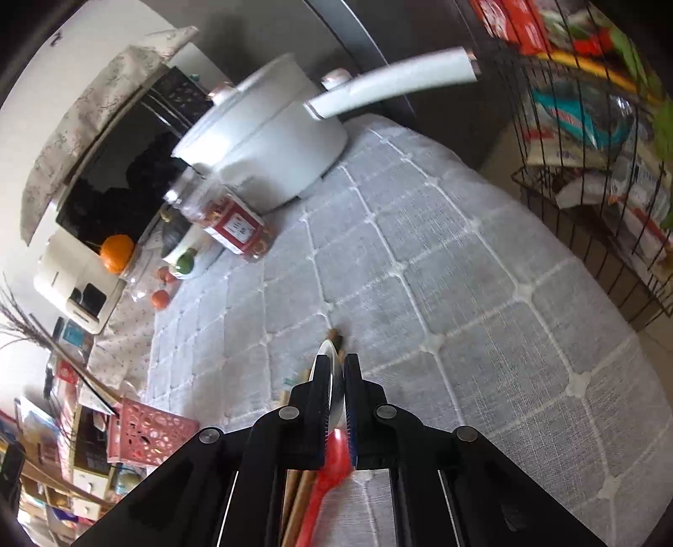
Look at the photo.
- Estimate the real-world distance between the spot at pixel (255,346) and the spot at pixel (504,224).
A: 41 cm
B: 66 cm
C: 25 cm
- C: 25 cm
- What's the camera depth reading for the spot at pixel (504,224)?
A: 16 cm
B: 10 cm
- A: 16 cm
- Camera-to-spot at pixel (255,346) range?
A: 25 cm
B: 15 cm
C: 43 cm
D: 9 cm
- A: 25 cm
- The spot at pixel (234,331) to the spot at pixel (445,248), how far?
A: 36 cm
B: 24 cm
- B: 24 cm
